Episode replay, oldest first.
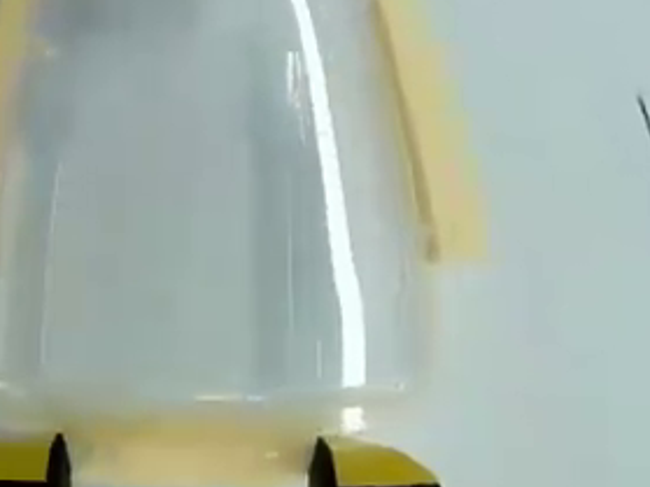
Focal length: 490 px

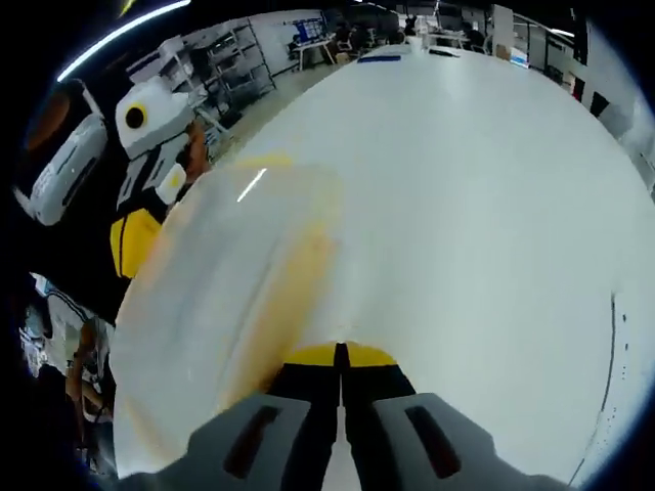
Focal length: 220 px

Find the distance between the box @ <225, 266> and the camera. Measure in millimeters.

201

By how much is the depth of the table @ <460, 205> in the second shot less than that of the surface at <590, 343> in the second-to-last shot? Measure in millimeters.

73

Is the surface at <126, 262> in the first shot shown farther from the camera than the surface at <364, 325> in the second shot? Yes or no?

yes

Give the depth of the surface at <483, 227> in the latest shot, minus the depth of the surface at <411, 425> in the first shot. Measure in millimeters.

-48

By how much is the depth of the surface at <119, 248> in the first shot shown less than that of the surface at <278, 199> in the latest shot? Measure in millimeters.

42

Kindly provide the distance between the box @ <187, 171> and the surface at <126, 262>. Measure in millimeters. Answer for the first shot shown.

50

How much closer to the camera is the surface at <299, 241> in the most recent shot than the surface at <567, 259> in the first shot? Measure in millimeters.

68

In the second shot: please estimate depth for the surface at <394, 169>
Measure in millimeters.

222

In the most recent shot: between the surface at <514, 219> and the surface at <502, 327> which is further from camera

surface at <514, 219>

